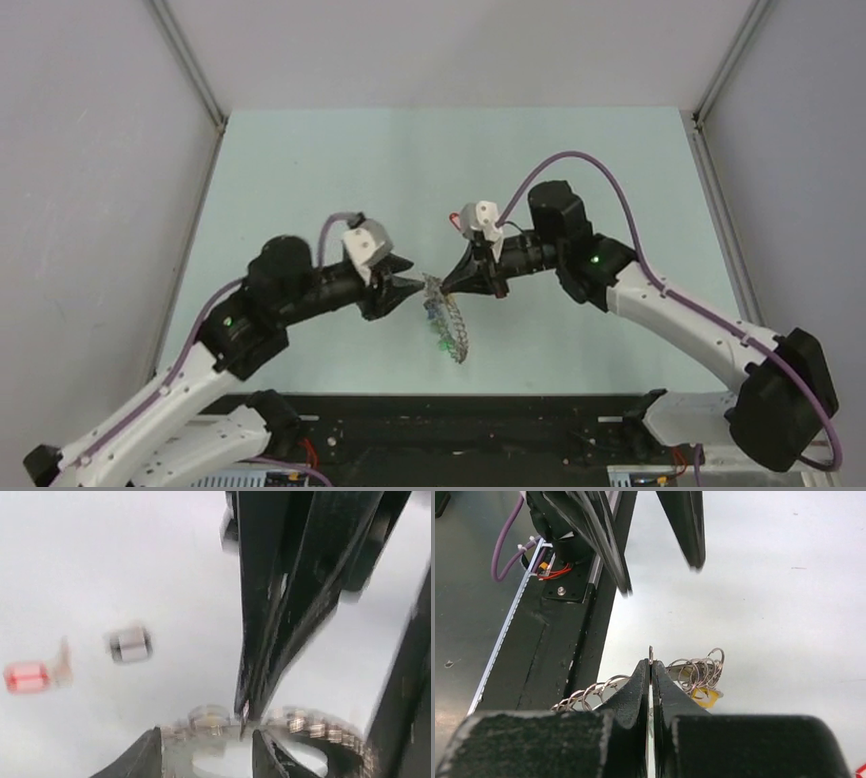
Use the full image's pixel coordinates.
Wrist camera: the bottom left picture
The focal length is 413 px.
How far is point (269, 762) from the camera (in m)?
0.112
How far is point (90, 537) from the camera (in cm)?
58.6
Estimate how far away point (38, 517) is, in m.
0.604
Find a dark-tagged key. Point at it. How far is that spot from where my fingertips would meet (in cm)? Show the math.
Where the fingertips would meet: pixel (205, 739), depth ≈ 14.9 cm
Dark-tagged key: pixel (129, 643), depth ≈ 49.6 cm
Ahead = object depth - fingertip depth = 49.6 - 14.9 = 34.7 cm
Right of the fingertips ≈ -9.4 cm
Down from the fingertips ≈ -7.4 cm
Distance = √(ahead² + right² + down²) = √(34.7² + (-9.4)² + (-7.4)²) = 36.7 cm
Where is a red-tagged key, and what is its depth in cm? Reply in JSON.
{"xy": [29, 677], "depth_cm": 47.1}
